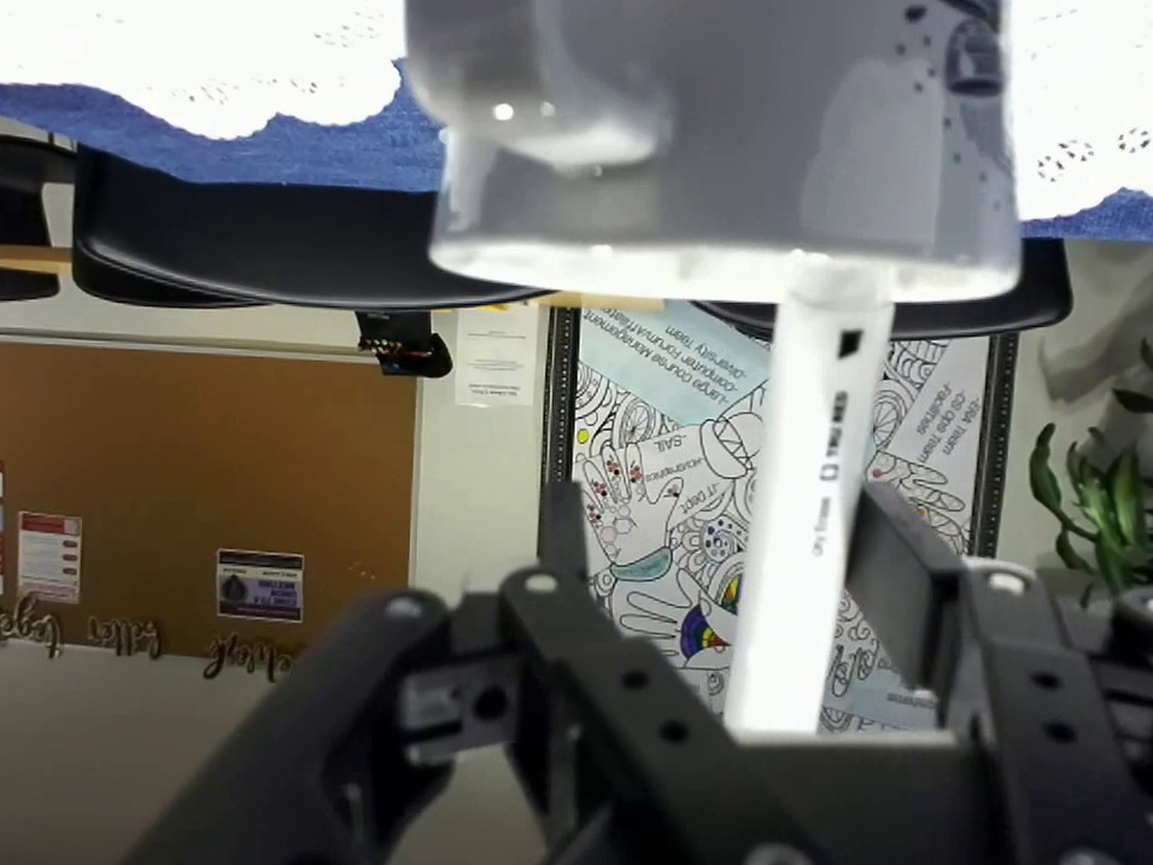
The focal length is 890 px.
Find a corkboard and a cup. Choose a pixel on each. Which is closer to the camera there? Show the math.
Corkboard: at (210, 450), depth ≈ 292.7 cm
Cup: at (730, 148), depth ≈ 10.5 cm
Comparison: 10.5 < 292.7
Closer: cup
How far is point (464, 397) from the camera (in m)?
2.697
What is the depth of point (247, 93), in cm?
37.5
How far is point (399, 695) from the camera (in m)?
0.106
